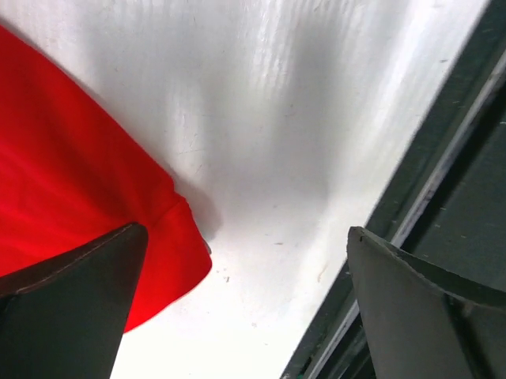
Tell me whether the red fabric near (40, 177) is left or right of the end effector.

left

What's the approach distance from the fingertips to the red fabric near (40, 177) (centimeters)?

1.0

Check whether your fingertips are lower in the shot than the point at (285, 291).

no

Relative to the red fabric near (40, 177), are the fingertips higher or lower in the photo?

lower

